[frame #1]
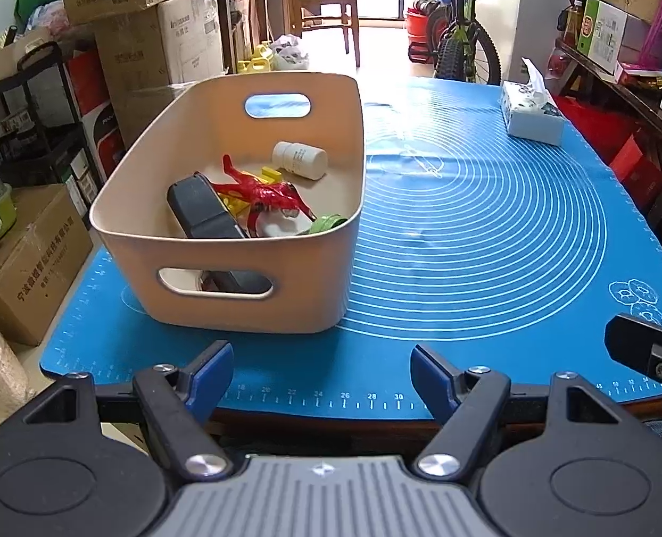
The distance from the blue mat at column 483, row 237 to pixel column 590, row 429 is 36.0 cm.
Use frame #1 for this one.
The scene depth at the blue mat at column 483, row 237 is 39.8 cm.
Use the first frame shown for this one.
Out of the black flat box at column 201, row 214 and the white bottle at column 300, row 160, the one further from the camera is the white bottle.
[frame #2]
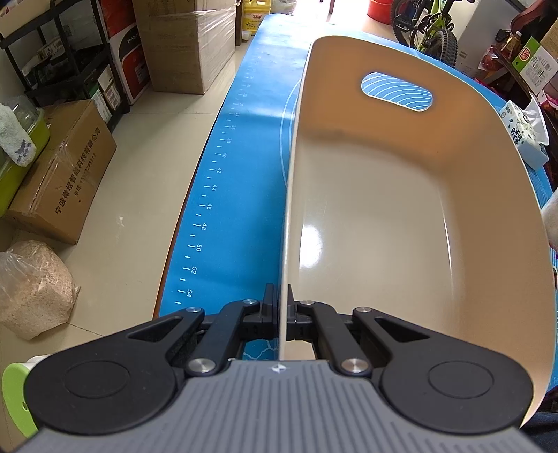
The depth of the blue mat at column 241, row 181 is 24.7 cm.
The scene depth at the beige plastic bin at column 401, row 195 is 25.3 cm.
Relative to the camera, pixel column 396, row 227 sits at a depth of 23.8 cm.
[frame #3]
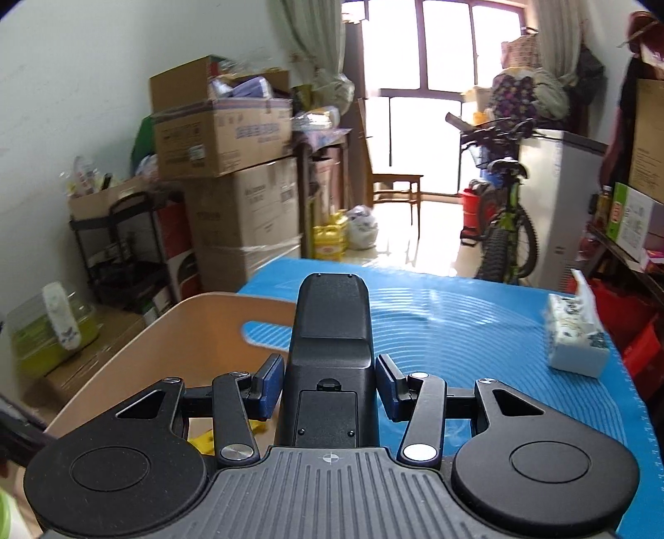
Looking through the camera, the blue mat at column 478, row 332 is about 42.9 cm away.
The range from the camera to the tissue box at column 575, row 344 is 31.1 cm.
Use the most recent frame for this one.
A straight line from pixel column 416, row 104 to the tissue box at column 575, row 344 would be 301.8 cm long.
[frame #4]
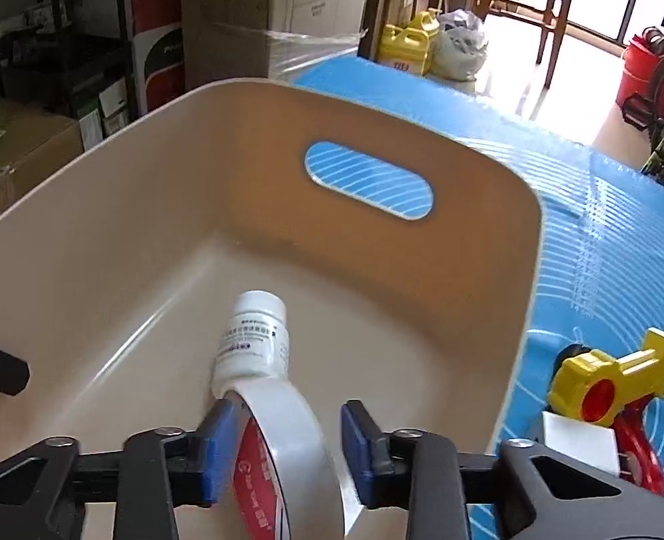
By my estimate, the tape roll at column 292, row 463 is 11.2 cm from the camera.
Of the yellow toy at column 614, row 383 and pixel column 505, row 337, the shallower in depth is pixel column 505, row 337.
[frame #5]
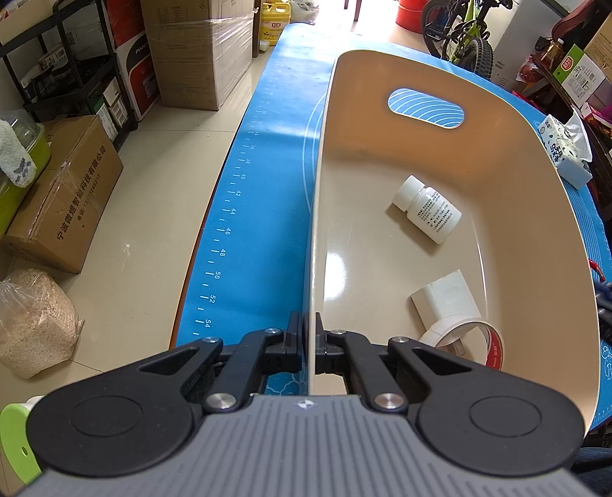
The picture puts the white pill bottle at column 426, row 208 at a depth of 23.3 cm.
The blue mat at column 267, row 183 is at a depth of 26.6 cm.
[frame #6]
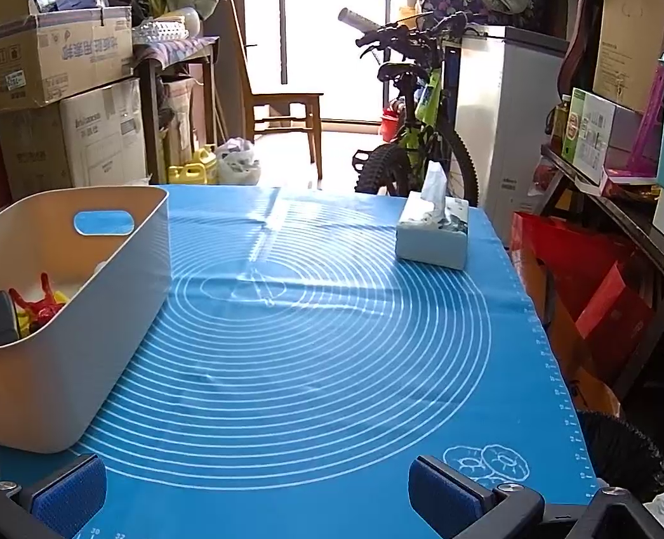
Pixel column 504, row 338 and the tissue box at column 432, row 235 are 16.7 cm apart.
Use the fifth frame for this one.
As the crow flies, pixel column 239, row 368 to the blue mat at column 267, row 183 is 21.7 cm.
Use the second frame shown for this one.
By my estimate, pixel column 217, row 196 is 23.9 cm from the camera.
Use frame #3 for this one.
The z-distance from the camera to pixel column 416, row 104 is 257.9 cm.
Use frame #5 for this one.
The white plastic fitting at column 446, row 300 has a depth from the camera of 20.3 cm.
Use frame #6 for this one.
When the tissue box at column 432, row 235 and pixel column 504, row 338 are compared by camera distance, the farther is the tissue box at column 432, row 235.
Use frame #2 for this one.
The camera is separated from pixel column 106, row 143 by 69.3 cm.
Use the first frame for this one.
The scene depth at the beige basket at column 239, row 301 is 27.7 cm.
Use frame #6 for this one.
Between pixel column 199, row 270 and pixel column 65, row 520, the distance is 49.2 cm.
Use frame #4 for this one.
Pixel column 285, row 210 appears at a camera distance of 32.4 cm.
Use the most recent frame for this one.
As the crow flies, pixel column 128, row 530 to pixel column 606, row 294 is 99.9 cm.
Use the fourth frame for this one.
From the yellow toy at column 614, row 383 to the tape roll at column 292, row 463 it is 21.4 cm.
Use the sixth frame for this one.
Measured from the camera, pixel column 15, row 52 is 84.8 cm away.
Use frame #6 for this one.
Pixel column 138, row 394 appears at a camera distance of 37.0 cm.
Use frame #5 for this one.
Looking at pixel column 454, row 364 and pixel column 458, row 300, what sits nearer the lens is pixel column 454, row 364.
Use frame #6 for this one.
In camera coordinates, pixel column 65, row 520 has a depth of 8.5 cm.
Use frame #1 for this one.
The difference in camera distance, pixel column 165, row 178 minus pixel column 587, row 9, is -52.7 cm.
